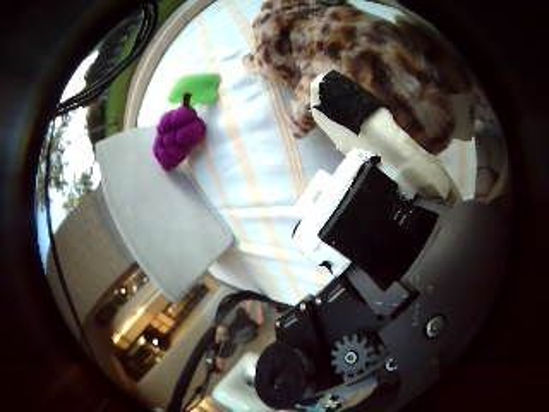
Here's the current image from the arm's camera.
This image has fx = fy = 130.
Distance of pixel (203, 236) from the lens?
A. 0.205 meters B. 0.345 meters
A. 0.205 meters

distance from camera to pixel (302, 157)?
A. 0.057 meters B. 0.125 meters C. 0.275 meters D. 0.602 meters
B. 0.125 meters

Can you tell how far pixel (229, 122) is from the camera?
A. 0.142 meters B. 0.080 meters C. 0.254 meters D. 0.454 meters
A. 0.142 meters

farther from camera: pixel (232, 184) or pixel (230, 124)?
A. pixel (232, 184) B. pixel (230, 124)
A. pixel (232, 184)

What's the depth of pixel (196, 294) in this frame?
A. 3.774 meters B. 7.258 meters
A. 3.774 meters

